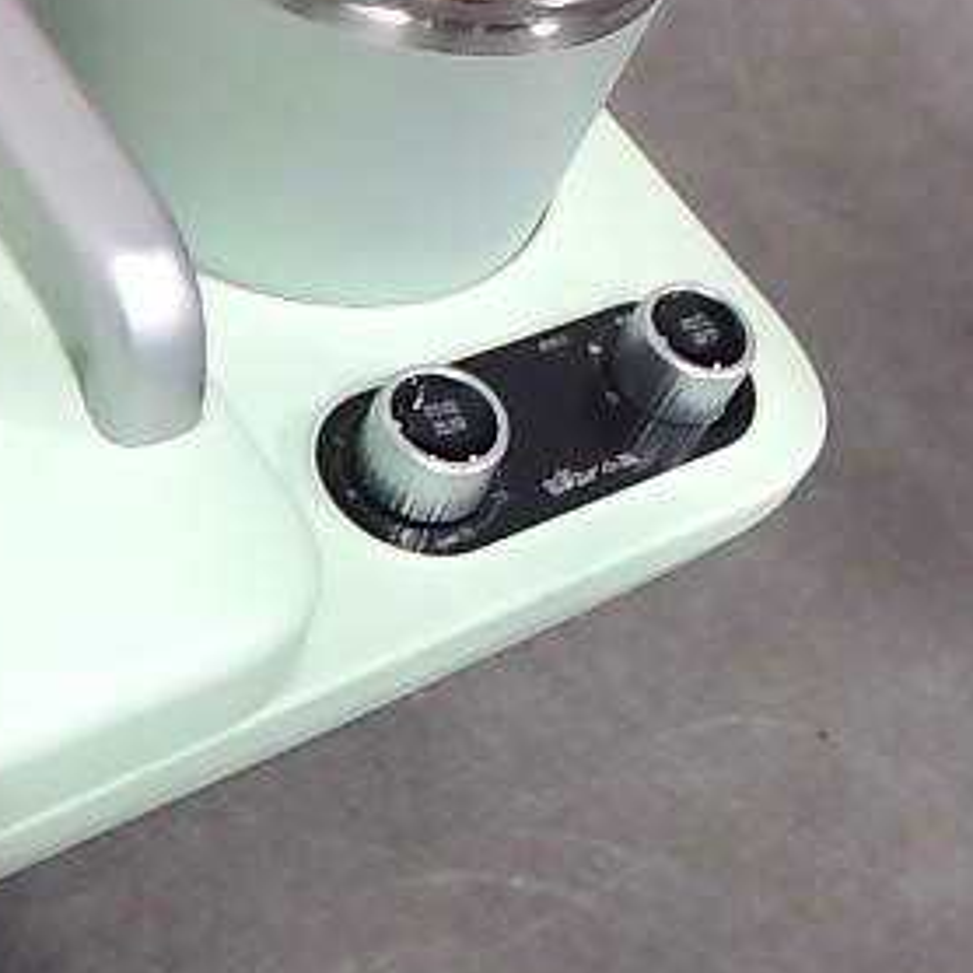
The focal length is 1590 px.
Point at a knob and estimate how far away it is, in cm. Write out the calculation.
Pixel: (435, 428)
Opposite edges: (397, 516), (462, 373)
Apparent size = sqrt((462 - 397)^2 + (516 - 373)^2) = 157 px
Actual size: about 3.8 cm
Distance = focal length * actual size / apparent size = 1590 * 3.8 / 157 = 38.5 cm
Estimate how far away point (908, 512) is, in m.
0.504
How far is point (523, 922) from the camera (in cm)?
39.4
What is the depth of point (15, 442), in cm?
31.9
